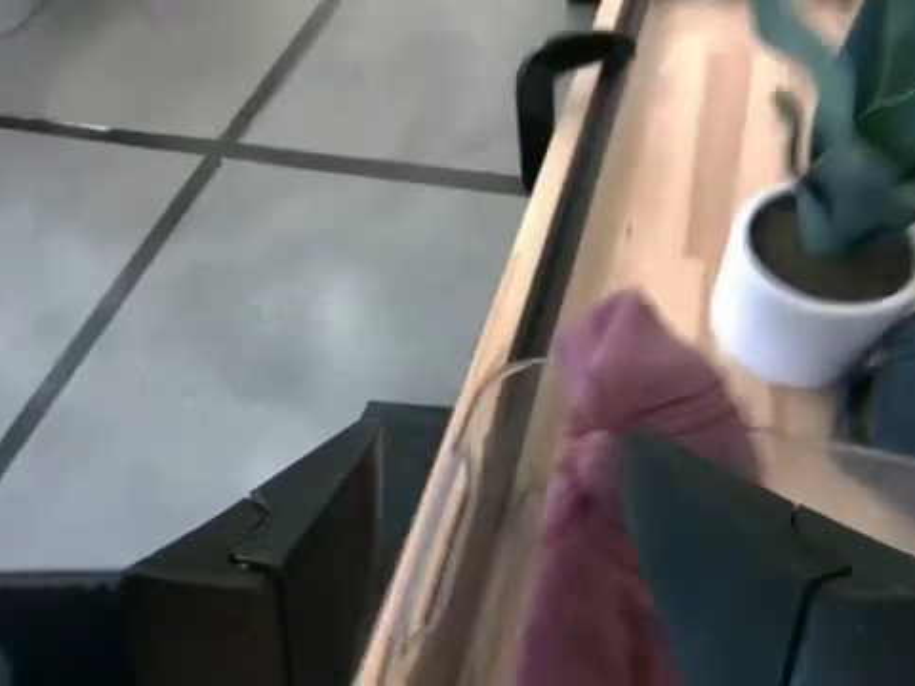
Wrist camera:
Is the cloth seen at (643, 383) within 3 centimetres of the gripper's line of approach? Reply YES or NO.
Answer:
NO
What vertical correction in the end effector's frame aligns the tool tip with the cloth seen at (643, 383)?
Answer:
2.8 centimetres down
